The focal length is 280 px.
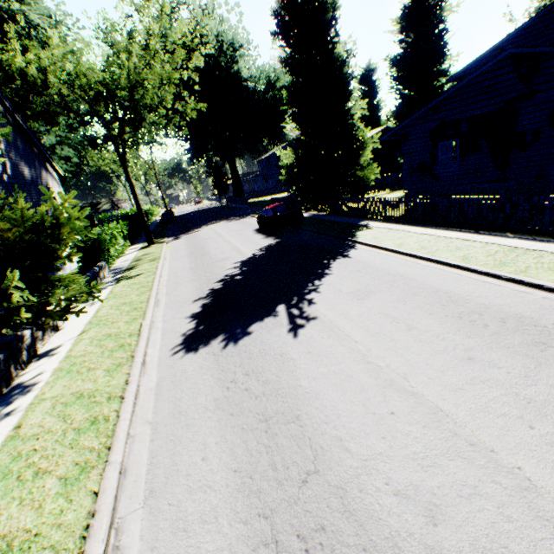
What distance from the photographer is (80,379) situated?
610cm

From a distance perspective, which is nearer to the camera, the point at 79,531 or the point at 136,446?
the point at 79,531

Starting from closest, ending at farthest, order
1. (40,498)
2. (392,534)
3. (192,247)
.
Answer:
1. (392,534)
2. (40,498)
3. (192,247)

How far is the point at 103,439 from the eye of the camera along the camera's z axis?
436 cm

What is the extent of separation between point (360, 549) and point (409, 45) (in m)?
50.5

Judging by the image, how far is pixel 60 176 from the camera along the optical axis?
73.3 ft

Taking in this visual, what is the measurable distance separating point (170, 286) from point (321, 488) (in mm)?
10175

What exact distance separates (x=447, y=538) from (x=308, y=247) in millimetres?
11529

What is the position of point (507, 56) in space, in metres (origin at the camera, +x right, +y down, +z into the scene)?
(10.24, -9.78, 12.30)

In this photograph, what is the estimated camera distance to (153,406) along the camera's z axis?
5.02 meters

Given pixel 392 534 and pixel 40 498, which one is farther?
pixel 40 498

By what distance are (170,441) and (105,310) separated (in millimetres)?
7596

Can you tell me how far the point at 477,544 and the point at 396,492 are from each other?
0.72 meters

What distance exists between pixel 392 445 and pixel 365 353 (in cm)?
189

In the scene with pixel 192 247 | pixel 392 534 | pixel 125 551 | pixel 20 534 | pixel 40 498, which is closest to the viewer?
pixel 392 534

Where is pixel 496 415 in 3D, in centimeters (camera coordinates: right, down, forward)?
(285, 181, 360)

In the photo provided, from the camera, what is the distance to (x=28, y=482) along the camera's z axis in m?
3.88

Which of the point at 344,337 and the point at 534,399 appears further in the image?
the point at 344,337

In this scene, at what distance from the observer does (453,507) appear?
2.79 m

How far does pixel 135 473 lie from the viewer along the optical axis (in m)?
3.83

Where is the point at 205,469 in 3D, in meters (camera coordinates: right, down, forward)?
(-0.95, 2.56, 3.68)

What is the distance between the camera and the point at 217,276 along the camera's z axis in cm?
1170

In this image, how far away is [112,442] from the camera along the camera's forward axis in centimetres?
426
